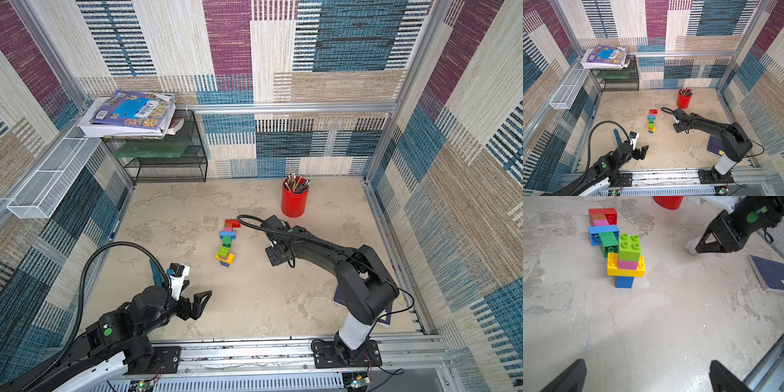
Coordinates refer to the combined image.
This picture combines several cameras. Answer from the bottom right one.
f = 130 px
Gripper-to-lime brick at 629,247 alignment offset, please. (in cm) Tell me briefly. About 2.8 cm to the left and 5.7 cm up.
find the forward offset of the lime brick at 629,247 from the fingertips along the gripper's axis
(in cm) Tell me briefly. Approx. 13.0 cm.
